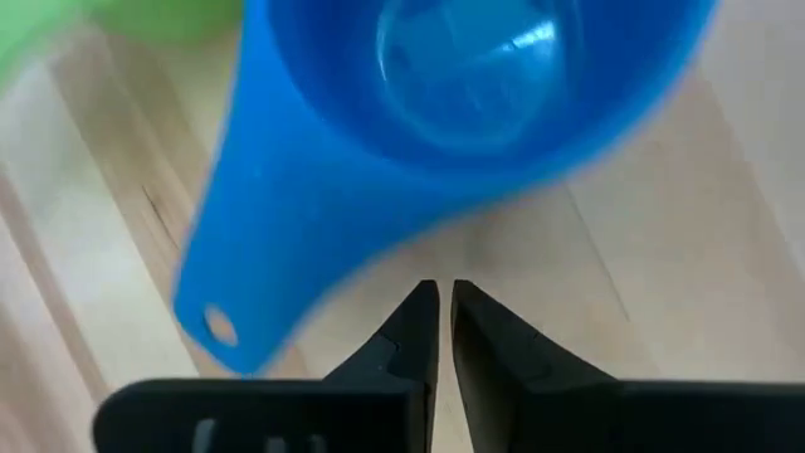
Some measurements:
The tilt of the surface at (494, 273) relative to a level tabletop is 0°.
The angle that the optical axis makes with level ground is 78°.
